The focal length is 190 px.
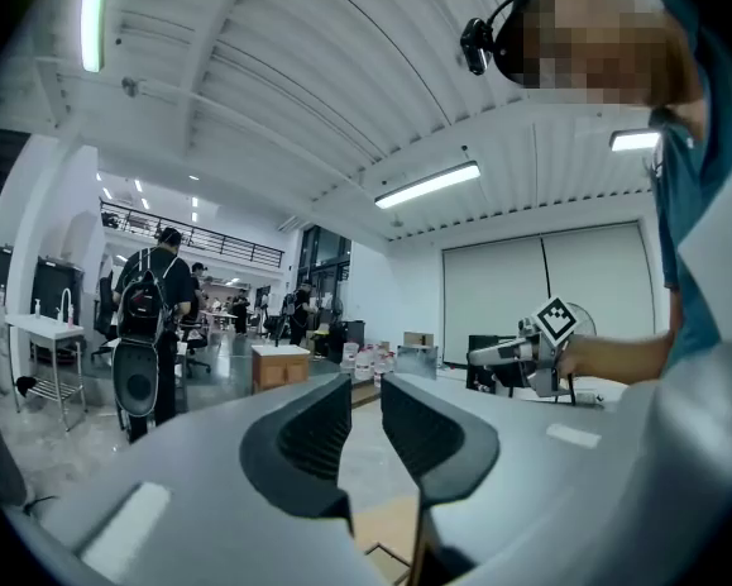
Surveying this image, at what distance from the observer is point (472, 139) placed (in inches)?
51.52

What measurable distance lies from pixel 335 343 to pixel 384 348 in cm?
103.9

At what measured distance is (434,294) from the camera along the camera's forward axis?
11.450 feet

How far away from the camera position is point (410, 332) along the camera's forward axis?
12.128ft

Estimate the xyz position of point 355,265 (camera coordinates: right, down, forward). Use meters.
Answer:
(-0.268, -0.730, 4.930)

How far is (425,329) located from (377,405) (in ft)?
5.534

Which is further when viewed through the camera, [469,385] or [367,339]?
[367,339]

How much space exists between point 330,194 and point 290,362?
2.263 meters

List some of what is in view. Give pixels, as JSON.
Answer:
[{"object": "table", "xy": [393, 525]}]

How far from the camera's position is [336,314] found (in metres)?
5.053

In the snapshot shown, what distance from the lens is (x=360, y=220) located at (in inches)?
130.33

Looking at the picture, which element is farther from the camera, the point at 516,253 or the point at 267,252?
the point at 267,252

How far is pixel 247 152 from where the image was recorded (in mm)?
1679

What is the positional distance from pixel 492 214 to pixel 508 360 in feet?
11.130

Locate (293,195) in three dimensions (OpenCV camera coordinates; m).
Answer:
(-1.061, -1.417, 2.497)

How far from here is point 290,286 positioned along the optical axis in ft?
18.373

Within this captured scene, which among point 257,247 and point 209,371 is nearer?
point 209,371

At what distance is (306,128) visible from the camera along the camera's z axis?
1442 mm
